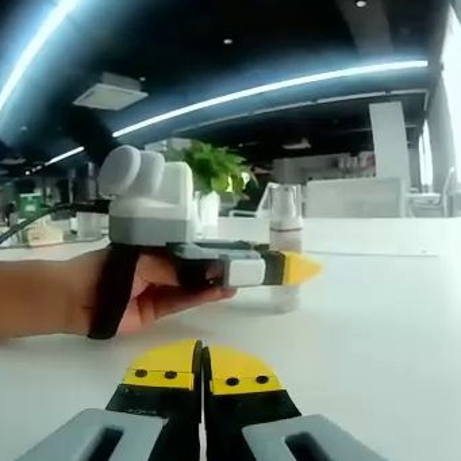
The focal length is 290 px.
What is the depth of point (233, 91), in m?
4.055
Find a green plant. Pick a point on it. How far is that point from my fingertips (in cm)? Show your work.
Where the fingertips would meet: pixel (235, 323), depth ≈ 12.8 cm
Green plant: pixel (219, 171), depth ≈ 97.2 cm
Forward = object depth − fingertip depth = 97.2 − 12.8 = 84.4 cm
Right of the fingertips ≈ 1.8 cm
Down from the fingertips ≈ -17.6 cm
Total distance = √(forward² + right² + down²) = √(84.4² + 1.8² + (-17.6)²) = 86.2 cm
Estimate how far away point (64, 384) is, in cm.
14.1
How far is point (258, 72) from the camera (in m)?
3.532
